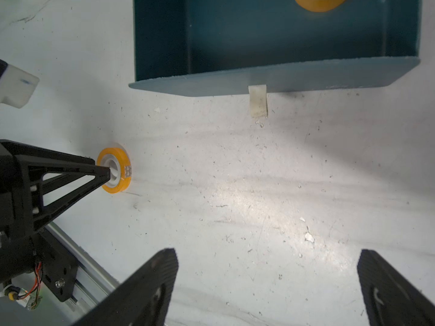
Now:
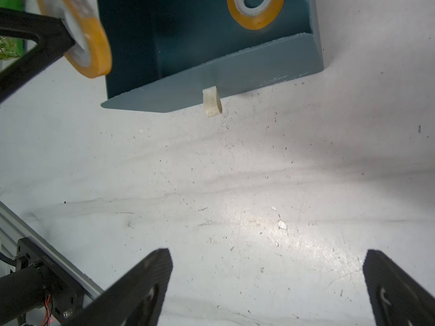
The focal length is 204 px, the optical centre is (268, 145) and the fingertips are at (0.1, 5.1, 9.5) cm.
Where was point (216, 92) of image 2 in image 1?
[266, 91]
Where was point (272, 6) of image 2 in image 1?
out of view
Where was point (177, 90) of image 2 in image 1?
[218, 82]
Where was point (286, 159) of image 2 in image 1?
[324, 172]
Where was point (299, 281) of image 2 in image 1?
[318, 294]
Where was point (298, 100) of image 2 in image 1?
[348, 112]
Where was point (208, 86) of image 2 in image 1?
[256, 84]
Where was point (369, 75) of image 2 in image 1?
out of view
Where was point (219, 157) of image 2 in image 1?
[247, 156]
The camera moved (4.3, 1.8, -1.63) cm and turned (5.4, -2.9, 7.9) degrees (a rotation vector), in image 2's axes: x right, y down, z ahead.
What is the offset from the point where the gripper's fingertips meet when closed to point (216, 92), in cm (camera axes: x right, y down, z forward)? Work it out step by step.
Match in image 1: (266, 91)
Lens distortion: small
Corrected for the turn = (266, 91) rotated by (-5.4, 2.9, -7.9) degrees = (270, 111)
Parallax in x = 270 − 216 = 54 px
Pixels from centre = 270 − 268 = 2 px
Depth = (focal length × move right − pixels from centre × move ahead) / parallax = (204 × 4.3 − 2 × (-1.63)) / 54 = (877.2 − (-3.26)) / 54 = 880.46 / 54 = 16.3 cm
Right of the camera ≈ -4.2 cm
Down from the camera ≈ -4.0 cm
Offset = (right, down, depth) − fingertips = (-4.2, -4.0, 16.3) − (0.1, 5.1, 9.5) = (-4.3, -9.1, 6.8) cm
Would closing now pinch that exact spot? no
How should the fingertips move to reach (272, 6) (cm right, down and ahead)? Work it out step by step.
Match in image 1: out of view, so can't triangulate
Depth ≈ 17.5 cm
Right of the camera ≈ 0.3 cm
Down from the camera ≈ -11.2 cm
Offset = (right, down, depth) − fingertips = (0.3, -11.2, 17.5) − (0.1, 5.1, 9.5) = (0.2, -16.3, 8.0) cm
Would closing now pinch that exact spot? no
